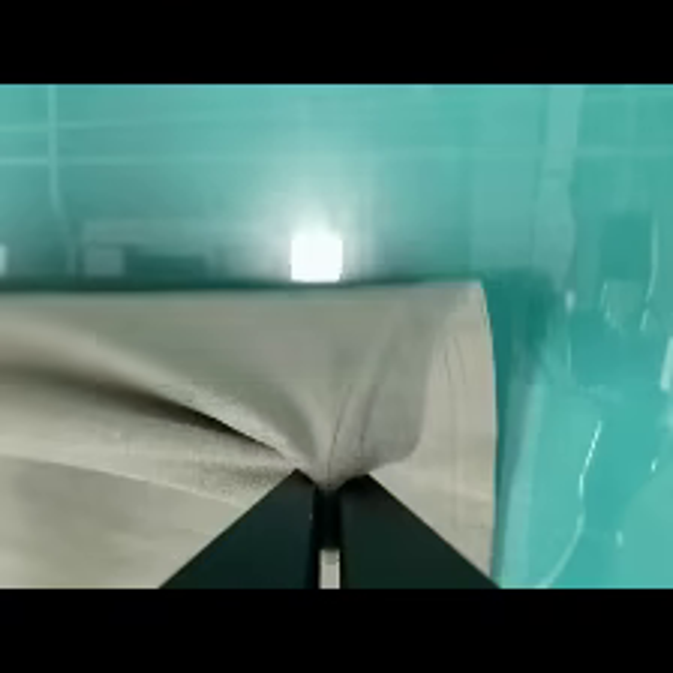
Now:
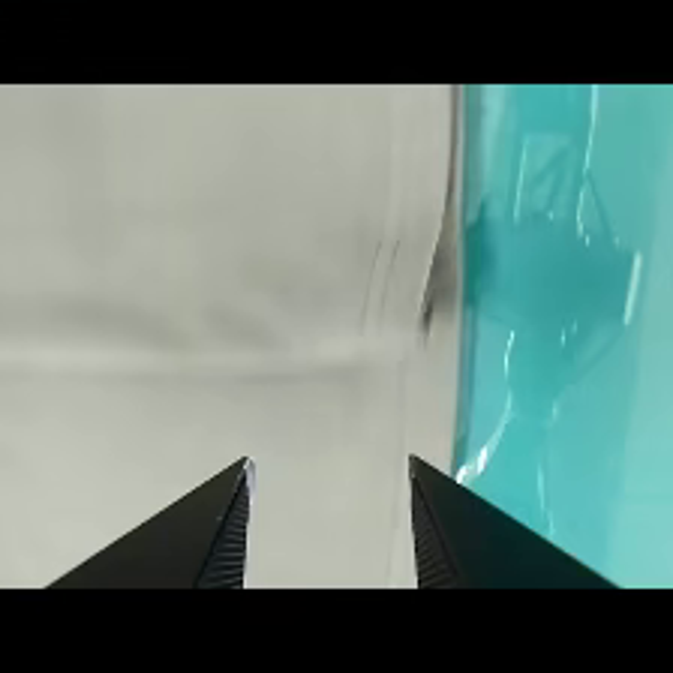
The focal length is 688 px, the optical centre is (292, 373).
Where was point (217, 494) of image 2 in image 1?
on the gripper
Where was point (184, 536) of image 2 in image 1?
on the gripper
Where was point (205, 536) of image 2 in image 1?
on the gripper
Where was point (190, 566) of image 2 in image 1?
on the gripper
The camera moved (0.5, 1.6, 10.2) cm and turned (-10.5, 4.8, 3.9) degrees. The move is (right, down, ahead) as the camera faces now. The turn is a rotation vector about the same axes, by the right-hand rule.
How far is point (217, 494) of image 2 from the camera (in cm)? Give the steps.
Match in image 1: it moves with the camera, so can't triangulate
Depth by eye ≈ 14.2 cm
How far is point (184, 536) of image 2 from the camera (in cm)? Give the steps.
Match in image 1: it moves with the camera, so can't triangulate
Depth by eye ≈ 12.1 cm
